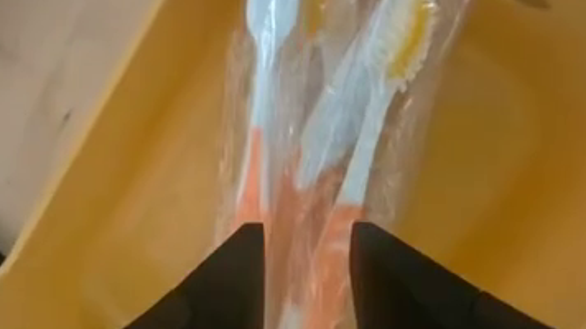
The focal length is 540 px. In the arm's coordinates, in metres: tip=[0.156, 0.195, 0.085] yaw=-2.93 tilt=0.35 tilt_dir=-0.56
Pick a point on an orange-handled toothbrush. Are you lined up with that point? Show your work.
Orange-handled toothbrush: at (371, 132)
Spot straight below the gripper: (337, 213)
Offset right in the picture ≈ 0.009 m
Offset up in the picture ≈ 0.021 m
Picture right, in the arm's axes = (cos(yaw), sin(yaw)) = (cos(-2.93), sin(-2.93)) = (-0.978, -0.210)
Picture up, in the arm's axes = (-sin(yaw), cos(yaw)) = (0.210, -0.978)
Move = offset right × picture right + offset up × picture up = 0.009 × (-0.978, -0.210) + 0.021 × (0.210, -0.978) = (-0.004, -0.022) m
Target = tip + move = (0.156, 0.195) + (-0.004, -0.022) = (0.152, 0.173) m
Length of the move = √((-0.004)² + (-0.022)²) = 0.022 m
Lined up (within 0.02 m)? 0.022 ≥ 0.02, so no
